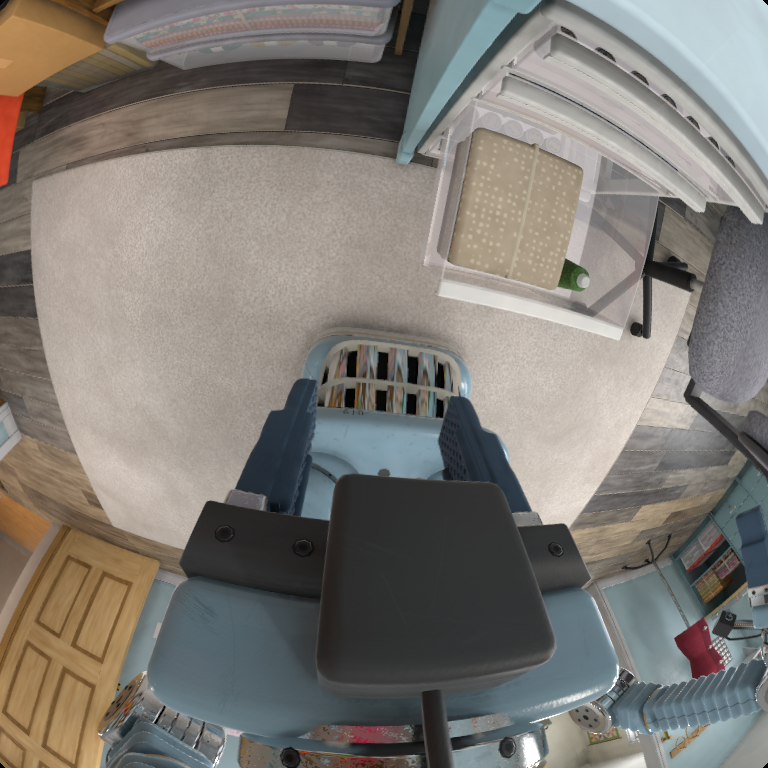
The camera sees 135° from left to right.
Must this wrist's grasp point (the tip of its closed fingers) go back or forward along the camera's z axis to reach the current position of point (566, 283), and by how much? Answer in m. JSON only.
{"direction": "forward", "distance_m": 0.355}

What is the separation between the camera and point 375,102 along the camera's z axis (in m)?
0.60

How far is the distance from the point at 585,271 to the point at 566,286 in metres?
0.05

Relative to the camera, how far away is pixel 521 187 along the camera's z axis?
395mm

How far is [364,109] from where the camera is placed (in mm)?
609

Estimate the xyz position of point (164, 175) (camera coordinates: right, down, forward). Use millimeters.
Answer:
(-615, -584, 631)

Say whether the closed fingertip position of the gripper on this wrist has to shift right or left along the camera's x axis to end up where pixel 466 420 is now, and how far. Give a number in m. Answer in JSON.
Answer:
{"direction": "right", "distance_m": 0.037}

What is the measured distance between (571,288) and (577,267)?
0.136 feet

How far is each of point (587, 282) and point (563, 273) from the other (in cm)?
5.0

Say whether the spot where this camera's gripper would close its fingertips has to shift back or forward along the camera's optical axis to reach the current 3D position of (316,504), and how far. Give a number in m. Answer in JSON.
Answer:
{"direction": "forward", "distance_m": 0.344}

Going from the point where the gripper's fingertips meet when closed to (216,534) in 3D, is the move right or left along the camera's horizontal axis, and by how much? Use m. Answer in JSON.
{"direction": "left", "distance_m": 0.035}

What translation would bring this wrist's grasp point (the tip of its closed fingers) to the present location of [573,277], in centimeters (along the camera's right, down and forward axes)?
(34.0, -20.4, 33.4)

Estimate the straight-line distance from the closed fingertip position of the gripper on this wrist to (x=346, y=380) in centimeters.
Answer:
53.7

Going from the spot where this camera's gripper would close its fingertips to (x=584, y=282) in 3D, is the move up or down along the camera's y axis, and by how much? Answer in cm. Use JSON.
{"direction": "up", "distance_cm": 19.3}

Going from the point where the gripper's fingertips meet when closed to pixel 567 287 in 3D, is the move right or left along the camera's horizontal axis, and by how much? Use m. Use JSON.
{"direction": "right", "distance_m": 0.343}

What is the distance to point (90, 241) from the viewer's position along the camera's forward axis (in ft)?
2.22

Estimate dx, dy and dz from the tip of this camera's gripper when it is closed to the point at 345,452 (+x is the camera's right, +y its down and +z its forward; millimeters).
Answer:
(-68, 110, 419)

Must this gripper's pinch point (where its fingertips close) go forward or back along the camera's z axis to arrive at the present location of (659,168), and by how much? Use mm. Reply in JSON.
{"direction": "forward", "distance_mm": 74}

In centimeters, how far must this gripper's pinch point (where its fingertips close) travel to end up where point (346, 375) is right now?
55.9

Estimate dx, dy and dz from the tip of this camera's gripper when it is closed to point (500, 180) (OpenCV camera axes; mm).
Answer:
(172, -312, 233)
